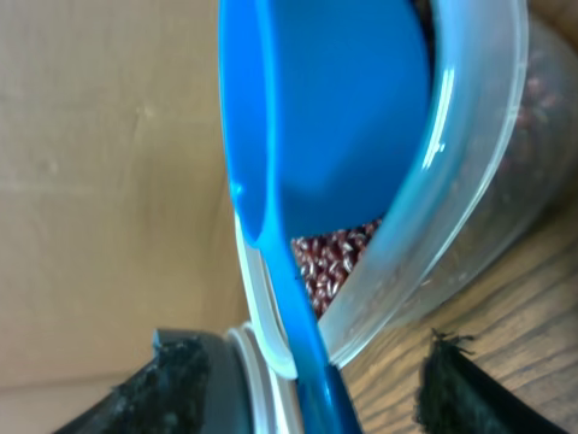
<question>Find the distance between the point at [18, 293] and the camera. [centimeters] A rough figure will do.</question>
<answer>About 62 cm.</answer>
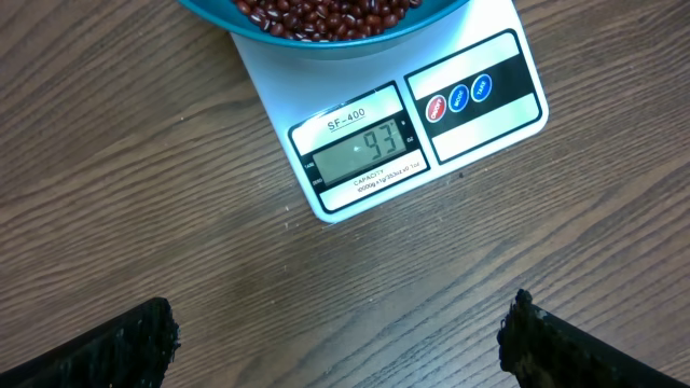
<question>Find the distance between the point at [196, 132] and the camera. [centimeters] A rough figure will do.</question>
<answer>About 22 cm.</answer>
